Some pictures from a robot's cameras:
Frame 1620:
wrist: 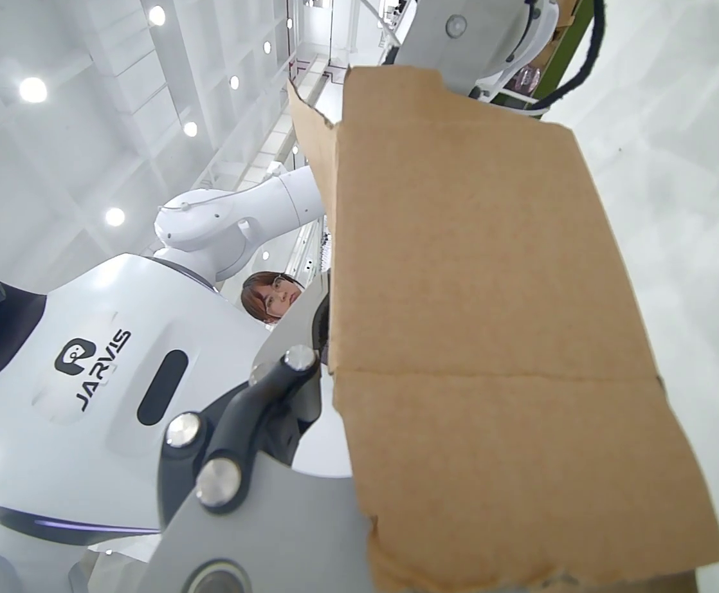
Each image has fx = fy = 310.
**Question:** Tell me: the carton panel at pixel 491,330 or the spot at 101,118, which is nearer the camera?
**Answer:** The carton panel at pixel 491,330.

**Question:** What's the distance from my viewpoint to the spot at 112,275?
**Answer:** 32.4 cm.

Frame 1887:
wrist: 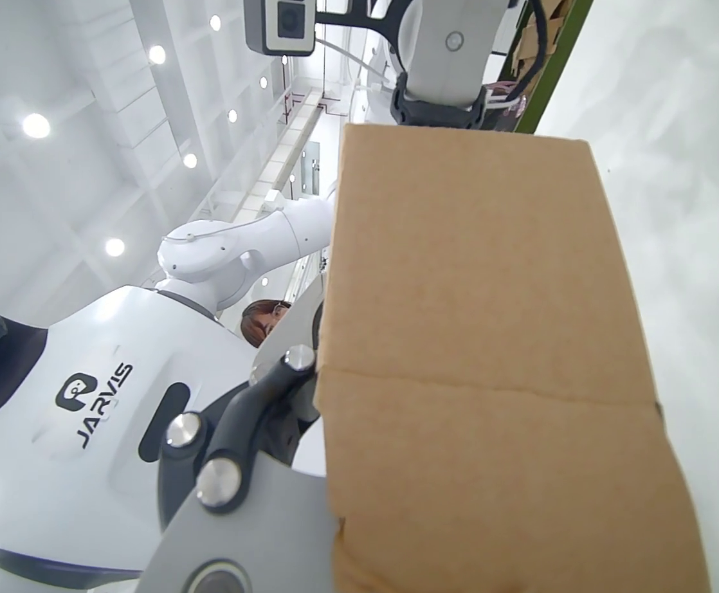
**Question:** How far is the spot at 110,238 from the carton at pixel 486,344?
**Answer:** 506.9 cm.

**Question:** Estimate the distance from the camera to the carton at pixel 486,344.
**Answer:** 6.9 cm.

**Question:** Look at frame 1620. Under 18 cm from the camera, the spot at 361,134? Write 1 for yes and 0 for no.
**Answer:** 1

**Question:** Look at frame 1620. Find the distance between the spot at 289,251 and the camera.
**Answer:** 581.2 cm.

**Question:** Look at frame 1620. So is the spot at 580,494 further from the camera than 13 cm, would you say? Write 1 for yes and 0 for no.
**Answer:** 0

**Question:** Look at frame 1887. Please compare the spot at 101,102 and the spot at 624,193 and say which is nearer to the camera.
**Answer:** The spot at 624,193.

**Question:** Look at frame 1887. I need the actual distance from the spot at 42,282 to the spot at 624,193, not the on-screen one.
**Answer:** 501.3 cm.

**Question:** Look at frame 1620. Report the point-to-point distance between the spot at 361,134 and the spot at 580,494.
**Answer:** 10.3 cm.

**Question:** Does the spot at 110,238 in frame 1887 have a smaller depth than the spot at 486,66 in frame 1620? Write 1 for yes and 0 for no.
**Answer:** 0

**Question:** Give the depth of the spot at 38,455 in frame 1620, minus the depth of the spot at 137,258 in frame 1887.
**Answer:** -394.4 cm.

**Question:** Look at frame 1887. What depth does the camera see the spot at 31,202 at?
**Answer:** 300.9 cm.

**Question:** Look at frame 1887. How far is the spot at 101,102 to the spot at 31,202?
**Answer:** 152.0 cm.

